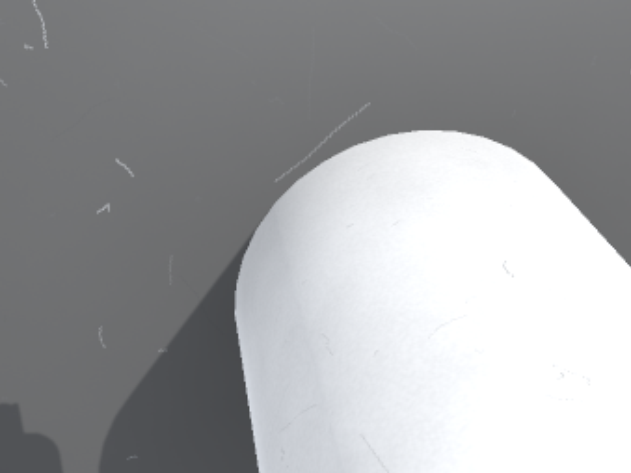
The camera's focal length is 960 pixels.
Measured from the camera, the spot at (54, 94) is 180 mm away.
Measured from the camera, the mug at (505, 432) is 114 mm away.
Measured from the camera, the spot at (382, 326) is 142 mm away.
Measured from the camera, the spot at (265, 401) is 162 mm away.
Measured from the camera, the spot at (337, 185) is 184 mm away.
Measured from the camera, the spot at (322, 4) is 180 mm away.
